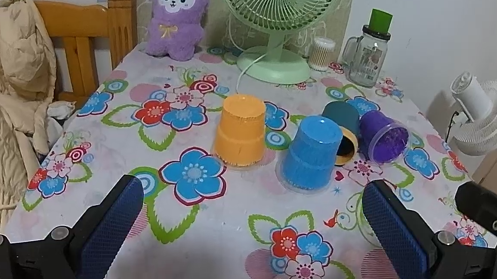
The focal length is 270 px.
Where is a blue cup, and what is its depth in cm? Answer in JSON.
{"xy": [308, 161], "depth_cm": 29.0}
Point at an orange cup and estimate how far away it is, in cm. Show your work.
Position in the image: (239, 142)
Endpoints: (238, 166), (240, 94)
Size in the image = √((240 - 238)² + (166 - 94)²) = 72 px
True size ≈ 9.0 cm
Distance = focal length × true size / size in the image = 270 × 9.0 / 72 = 33.8 cm
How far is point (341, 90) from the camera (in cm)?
57.7
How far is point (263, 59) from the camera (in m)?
0.592
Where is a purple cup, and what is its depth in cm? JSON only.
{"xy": [382, 128], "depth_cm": 34.8}
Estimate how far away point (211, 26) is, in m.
0.662
